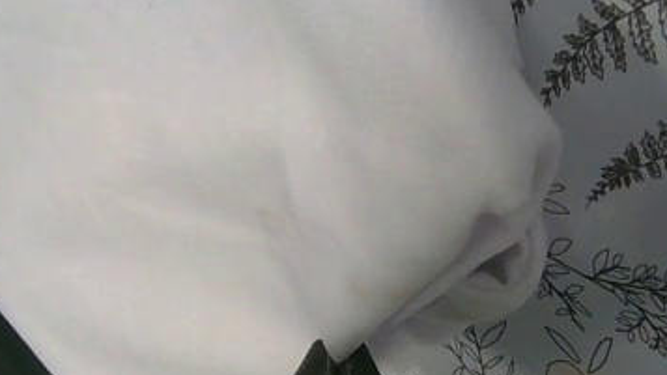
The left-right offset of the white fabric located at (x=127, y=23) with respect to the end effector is 4.6cm left.
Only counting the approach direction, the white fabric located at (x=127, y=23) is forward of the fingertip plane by 6.0cm.
